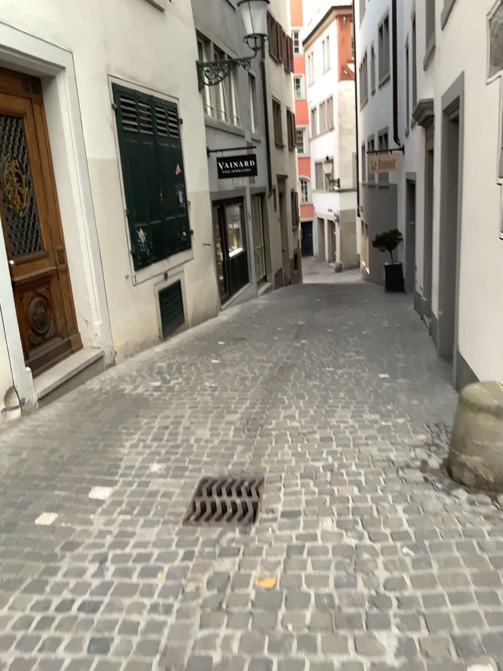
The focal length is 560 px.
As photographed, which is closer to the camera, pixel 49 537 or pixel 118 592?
pixel 118 592

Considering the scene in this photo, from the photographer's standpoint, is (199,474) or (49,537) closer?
(49,537)

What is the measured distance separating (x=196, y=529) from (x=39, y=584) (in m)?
0.74

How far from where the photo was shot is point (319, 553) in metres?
2.45

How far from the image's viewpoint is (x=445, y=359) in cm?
489

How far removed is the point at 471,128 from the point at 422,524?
7.97ft

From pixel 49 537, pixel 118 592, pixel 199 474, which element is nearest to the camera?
pixel 118 592

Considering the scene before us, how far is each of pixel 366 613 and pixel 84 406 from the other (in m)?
3.14

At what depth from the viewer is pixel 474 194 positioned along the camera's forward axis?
3.67 metres

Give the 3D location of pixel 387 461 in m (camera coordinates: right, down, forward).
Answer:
(0.78, 0.73, 3.23)

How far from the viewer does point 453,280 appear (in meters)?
4.24

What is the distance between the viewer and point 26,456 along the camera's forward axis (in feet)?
12.0

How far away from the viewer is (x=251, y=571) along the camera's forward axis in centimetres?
237

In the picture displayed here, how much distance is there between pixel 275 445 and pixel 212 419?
0.71 metres

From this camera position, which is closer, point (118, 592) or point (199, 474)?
point (118, 592)

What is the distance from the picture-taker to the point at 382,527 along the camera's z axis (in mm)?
2588

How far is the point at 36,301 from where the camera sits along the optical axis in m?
4.98

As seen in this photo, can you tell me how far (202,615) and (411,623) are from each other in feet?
2.52

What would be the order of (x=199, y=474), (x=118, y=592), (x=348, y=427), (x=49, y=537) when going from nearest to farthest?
(x=118, y=592), (x=49, y=537), (x=199, y=474), (x=348, y=427)

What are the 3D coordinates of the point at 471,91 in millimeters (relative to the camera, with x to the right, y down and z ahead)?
(1338, -1476, 3441)

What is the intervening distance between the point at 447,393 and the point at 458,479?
1.59m

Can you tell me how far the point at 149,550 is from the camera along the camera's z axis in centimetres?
260

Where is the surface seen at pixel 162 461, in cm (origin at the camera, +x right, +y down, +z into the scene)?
(-56, 80, 353)
